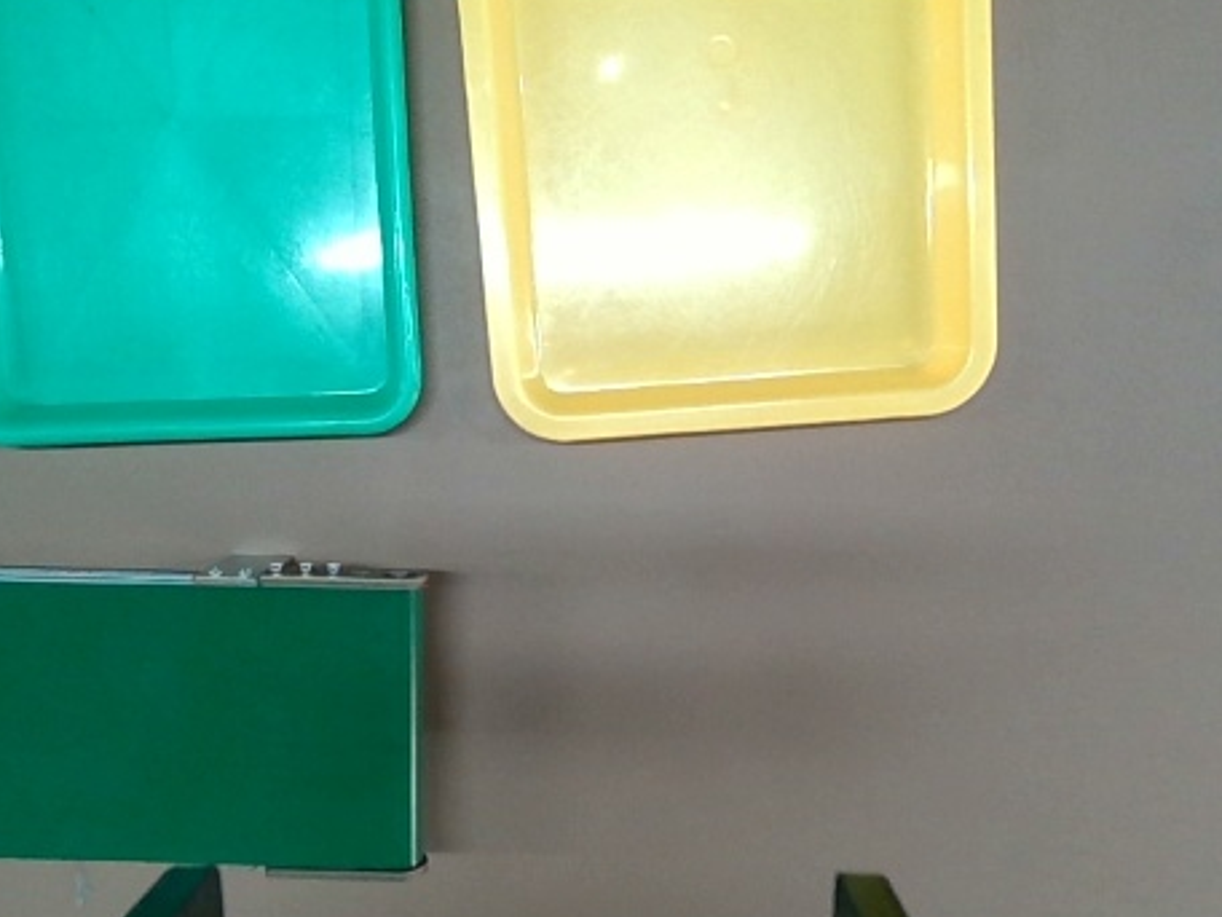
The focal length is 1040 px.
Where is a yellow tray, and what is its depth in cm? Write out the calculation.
Position in the image: (727, 73)
Opposite edges: (474, 157), (989, 148)
Apparent span = √((989 − 474)² + (157 − 148)²) = 515 px
Physical span ≈ 26.4 cm
Distance = focal length × physical span ÷ apparent span = 1040 × 26.4 ÷ 515 = 53.3 cm
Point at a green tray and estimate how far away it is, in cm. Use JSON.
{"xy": [156, 60], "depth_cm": 54.4}
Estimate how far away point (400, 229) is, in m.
0.543
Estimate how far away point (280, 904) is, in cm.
61.2
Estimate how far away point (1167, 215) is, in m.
0.555
